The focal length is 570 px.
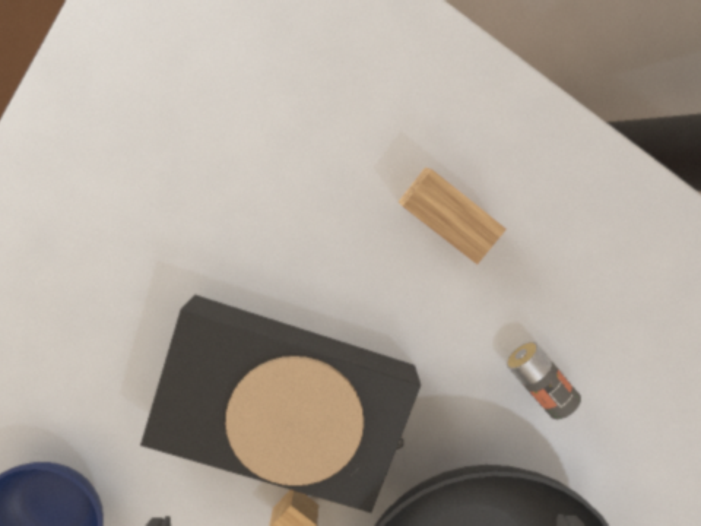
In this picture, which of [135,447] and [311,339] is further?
[135,447]

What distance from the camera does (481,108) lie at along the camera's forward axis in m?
0.37

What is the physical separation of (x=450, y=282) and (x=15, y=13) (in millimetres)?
1181

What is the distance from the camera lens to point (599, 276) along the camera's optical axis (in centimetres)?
39.1

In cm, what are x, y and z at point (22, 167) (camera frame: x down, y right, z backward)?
(-6.2, -21.1, -37.5)

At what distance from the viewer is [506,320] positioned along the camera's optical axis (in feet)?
1.30

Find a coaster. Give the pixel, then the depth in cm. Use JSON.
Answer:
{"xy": [294, 421], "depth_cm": 36.7}

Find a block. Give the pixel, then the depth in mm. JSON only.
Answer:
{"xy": [451, 215], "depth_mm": 351}

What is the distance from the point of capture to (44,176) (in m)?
0.38

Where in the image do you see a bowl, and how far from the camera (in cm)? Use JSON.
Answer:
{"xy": [38, 497], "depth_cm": 41.8}

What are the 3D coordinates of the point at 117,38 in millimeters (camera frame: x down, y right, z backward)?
(-139, -144, -359)

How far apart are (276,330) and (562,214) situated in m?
0.21

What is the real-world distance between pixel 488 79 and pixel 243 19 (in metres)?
0.16

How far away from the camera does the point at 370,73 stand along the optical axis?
1.194 ft

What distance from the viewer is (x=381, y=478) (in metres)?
0.38

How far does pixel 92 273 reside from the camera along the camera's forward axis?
38.9cm

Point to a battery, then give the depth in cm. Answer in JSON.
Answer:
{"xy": [544, 380], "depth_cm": 37.9}

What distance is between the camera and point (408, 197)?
353 mm

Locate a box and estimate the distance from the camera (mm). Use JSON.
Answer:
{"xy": [240, 348], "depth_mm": 362}

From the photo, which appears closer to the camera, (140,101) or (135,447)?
(140,101)

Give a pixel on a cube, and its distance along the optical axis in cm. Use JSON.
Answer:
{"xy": [295, 510], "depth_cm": 39.9}

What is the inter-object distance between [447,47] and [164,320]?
260mm
